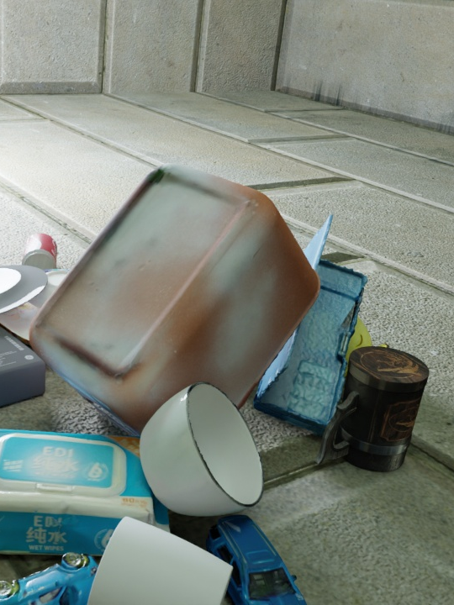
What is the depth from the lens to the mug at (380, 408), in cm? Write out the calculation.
Edges: (392, 348), (358, 467)
True span across the line of sight ≈ 12.9 cm
Apparent span = sqrt((392 - 358)^2 + (467 - 348)^2) = 124 px
Focal length ≈ 770 px
Depth = focal length * true span / apparent span = 770 * 12.9 / 124 = 80.1 cm
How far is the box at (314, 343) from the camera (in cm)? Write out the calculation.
Edges: (333, 215), (265, 414)
True span across the line of sight ≈ 23.8 cm
Apparent span = sqrt((333 - 265)^2 + (414 - 215)^2) = 210 px
Depth = focal length * true span / apparent span = 770 * 23.8 / 210 = 87.3 cm
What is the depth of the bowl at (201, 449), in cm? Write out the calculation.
Edges: (200, 382), (200, 516)
True span across the line of sight ≈ 11.6 cm
Apparent span = 516 - 382 = 134 px
Depth = focal length * true span / apparent span = 770 * 11.6 / 134 = 66.7 cm
